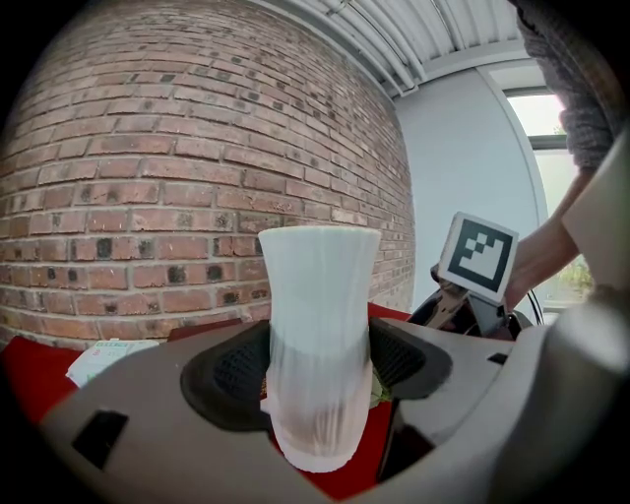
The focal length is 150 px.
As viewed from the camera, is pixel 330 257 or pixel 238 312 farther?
pixel 238 312

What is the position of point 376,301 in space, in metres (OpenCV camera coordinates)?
(0.323, 0.278, 0.747)

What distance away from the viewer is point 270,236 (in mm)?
66

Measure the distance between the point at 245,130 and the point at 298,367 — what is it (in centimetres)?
49.8

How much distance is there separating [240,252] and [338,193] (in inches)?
15.93

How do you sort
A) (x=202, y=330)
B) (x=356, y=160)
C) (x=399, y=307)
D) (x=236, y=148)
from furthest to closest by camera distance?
(x=399, y=307) > (x=356, y=160) > (x=236, y=148) > (x=202, y=330)

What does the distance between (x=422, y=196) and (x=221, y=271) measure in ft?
4.97

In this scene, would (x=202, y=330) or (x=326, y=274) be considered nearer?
(x=326, y=274)

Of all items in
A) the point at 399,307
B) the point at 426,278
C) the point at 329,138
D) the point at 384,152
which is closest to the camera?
the point at 329,138

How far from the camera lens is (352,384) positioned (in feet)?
0.21

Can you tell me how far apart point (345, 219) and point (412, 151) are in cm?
128.3

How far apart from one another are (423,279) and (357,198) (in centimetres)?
105.6

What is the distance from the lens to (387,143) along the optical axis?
87.0 centimetres

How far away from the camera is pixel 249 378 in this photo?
57mm

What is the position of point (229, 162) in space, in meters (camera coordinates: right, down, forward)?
(-0.213, -0.215, 0.305)

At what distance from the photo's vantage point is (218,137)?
0.909 feet

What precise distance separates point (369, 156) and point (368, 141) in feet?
0.34

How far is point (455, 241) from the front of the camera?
4.04 inches

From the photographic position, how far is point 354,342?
6.8 cm

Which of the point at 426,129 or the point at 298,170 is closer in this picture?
the point at 298,170

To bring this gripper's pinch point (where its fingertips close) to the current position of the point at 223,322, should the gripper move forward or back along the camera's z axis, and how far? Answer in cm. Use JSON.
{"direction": "forward", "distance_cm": 16.7}

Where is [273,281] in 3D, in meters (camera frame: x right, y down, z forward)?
(-0.021, 0.015, 0.071)

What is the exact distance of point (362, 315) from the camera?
0.238 feet

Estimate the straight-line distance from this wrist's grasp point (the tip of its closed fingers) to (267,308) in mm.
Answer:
321

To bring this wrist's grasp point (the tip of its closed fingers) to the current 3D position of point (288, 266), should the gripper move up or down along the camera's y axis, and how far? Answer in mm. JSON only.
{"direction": "up", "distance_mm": 46}

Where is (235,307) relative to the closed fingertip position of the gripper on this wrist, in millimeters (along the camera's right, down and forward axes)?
(-206, 88, 217)

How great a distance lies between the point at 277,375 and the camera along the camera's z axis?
68mm
